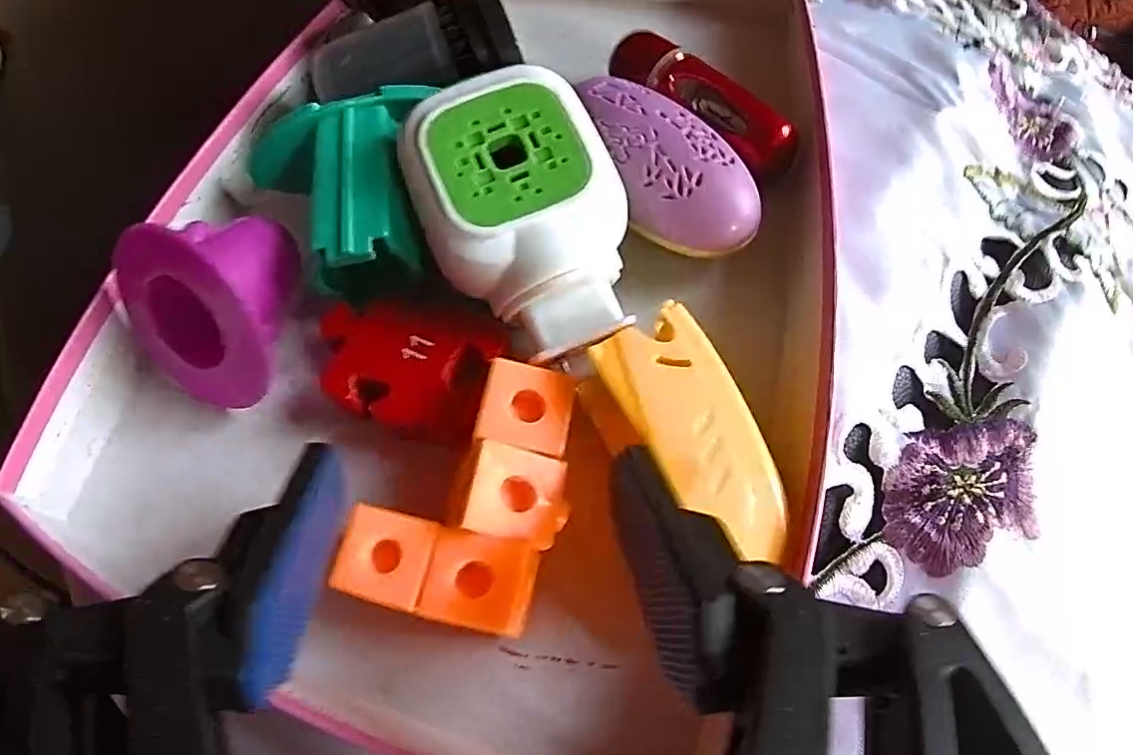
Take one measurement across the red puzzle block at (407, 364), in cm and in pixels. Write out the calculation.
Physical size: about 3.2 cm
Edges: (393, 430), (421, 305)
Size in pixels = sqrt((421 - 393)^2 + (430 - 305)^2) = 128 px
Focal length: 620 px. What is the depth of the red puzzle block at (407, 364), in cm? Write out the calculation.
Depth = focal length * physical size / size in pixels = 620 * 3.2 / 128 = 15.5 cm
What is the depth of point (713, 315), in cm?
16.0
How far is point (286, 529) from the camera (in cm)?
8.9
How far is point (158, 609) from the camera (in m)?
0.066
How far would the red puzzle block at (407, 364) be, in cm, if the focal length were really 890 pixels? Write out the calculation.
Depth = focal length * physical size / size in pixels = 890 * 3.2 / 128 = 22.2 cm
